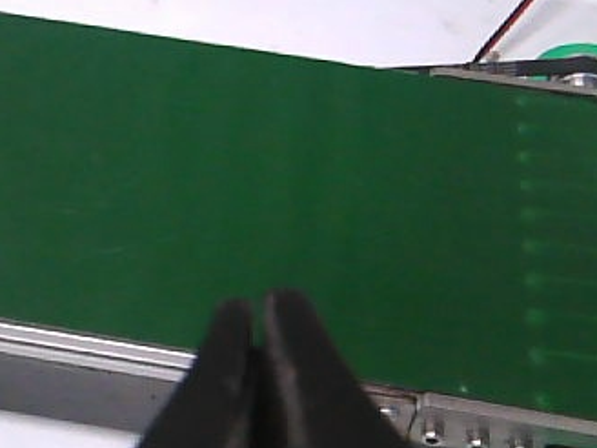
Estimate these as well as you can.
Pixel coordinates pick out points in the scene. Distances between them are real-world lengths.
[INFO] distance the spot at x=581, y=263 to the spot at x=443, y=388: 7.7 cm.
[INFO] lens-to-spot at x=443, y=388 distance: 30.5 cm.
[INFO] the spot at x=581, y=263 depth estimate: 33.9 cm.
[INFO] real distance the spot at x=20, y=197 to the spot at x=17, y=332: 5.5 cm.
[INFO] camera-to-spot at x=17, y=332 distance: 30.5 cm.
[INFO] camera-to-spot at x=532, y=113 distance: 38.2 cm.
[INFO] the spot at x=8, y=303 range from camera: 30.8 cm.
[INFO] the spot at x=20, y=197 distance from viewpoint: 33.4 cm.
